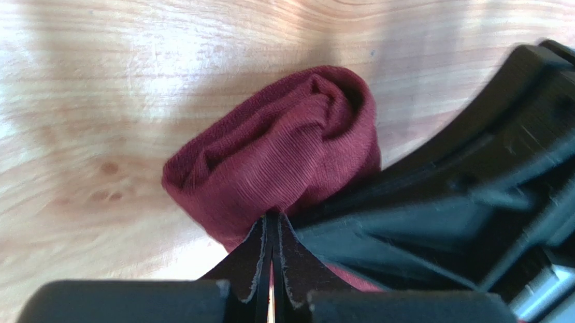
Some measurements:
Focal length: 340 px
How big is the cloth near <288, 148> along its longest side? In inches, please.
Around 3.4in
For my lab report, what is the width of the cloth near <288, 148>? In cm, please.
Around 5.1cm
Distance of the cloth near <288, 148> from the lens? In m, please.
Around 0.123m
